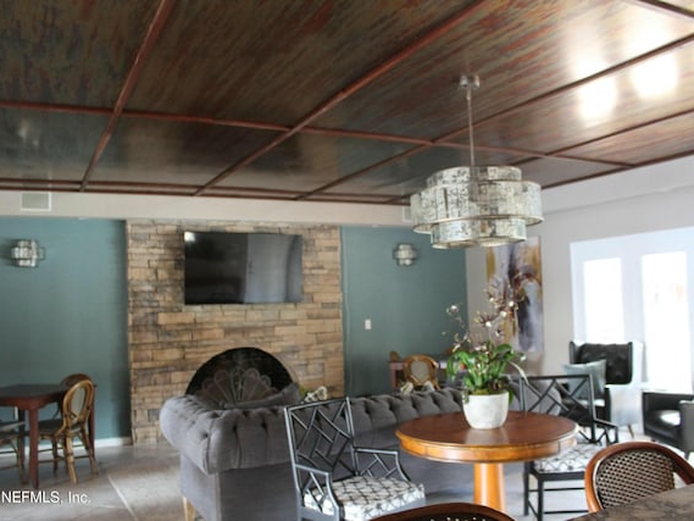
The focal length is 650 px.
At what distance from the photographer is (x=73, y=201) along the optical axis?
21.8 ft

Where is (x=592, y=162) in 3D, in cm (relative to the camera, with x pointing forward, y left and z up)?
(612, -230, 92)

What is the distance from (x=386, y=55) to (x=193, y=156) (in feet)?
8.11

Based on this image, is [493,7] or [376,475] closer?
[493,7]

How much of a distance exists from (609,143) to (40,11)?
14.2 ft

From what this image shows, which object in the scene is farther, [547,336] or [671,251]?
[547,336]

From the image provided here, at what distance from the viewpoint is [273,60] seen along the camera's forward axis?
10.8 feet

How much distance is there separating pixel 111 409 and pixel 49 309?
1.25 m

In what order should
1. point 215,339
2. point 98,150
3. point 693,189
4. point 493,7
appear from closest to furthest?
point 493,7
point 98,150
point 693,189
point 215,339

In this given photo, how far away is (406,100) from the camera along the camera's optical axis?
398 cm

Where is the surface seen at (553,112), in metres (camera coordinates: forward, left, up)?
(4.38, -1.39, 0.99)

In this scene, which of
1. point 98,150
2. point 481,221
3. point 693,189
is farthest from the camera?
point 693,189

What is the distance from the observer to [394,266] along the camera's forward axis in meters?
8.71

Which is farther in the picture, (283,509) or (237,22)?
(283,509)

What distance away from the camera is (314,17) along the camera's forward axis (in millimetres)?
2827

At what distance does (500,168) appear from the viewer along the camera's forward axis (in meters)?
3.54

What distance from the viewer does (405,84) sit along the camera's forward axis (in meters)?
3.70

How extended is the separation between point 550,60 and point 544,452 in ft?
6.54

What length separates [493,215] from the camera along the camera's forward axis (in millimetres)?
3462

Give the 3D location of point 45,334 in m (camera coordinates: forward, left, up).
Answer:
(6.73, 3.13, -0.77)

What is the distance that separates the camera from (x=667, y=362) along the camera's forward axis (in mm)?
6768

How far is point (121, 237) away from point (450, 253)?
445 cm

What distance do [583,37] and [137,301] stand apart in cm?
537
